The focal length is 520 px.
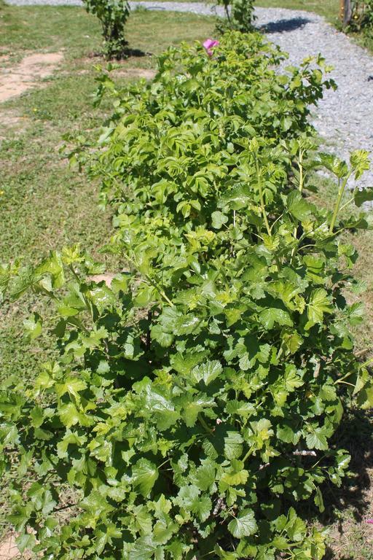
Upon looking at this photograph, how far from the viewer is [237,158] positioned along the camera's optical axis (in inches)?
96.0

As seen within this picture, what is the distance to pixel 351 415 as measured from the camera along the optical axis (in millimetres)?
2809

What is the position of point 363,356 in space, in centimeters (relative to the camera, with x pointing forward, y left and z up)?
(309, -105, -45)

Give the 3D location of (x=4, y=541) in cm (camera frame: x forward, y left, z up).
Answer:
(233, 82, -117)

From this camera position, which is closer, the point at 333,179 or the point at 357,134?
the point at 333,179

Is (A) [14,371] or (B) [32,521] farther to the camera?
(A) [14,371]

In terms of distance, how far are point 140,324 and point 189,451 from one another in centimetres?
52

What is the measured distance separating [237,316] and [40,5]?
15718mm

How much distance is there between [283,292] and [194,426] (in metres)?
0.52

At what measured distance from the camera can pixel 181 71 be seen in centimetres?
834

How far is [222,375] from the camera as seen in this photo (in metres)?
1.67

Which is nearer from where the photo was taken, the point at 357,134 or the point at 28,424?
the point at 28,424

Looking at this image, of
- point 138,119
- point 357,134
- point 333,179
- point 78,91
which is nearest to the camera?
point 138,119

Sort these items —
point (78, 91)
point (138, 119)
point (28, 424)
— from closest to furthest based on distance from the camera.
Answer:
1. point (28, 424)
2. point (138, 119)
3. point (78, 91)

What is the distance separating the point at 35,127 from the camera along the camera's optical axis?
663 cm

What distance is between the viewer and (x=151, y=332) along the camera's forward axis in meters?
1.85

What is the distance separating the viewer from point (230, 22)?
981 cm

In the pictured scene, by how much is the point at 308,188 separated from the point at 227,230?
23.2 inches

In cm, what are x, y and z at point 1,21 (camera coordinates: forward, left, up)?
(1254, 448, 624)

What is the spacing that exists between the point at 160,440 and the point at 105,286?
0.54 m

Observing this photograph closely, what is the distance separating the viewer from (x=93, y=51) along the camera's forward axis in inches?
390

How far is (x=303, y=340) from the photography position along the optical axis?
175 centimetres

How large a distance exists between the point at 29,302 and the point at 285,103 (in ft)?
7.30
